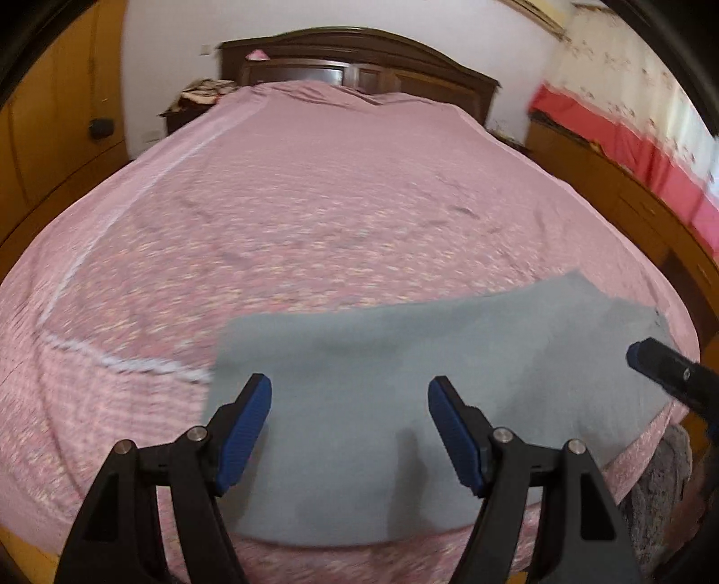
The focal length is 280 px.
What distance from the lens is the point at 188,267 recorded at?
0.233 meters

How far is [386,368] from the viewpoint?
17.5 centimetres

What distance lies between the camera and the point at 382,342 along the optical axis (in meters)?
0.190

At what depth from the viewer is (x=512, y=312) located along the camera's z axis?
0.739 feet

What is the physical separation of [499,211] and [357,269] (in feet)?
0.999

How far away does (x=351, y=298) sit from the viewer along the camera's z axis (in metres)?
0.227

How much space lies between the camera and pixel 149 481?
0.054 m

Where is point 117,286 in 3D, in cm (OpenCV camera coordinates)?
(-23.6, -2.0, 20.8)

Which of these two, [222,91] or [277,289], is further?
[222,91]

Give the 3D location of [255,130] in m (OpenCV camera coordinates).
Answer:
(-0.268, -0.504, 0.643)

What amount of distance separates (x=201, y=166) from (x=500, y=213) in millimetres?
555

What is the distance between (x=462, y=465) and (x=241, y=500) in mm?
110

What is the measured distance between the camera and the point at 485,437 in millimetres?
70

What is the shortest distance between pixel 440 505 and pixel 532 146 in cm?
254.3

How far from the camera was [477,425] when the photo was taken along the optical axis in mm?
77

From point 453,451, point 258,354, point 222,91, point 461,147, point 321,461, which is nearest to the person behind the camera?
point 453,451

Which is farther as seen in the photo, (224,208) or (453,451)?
(224,208)
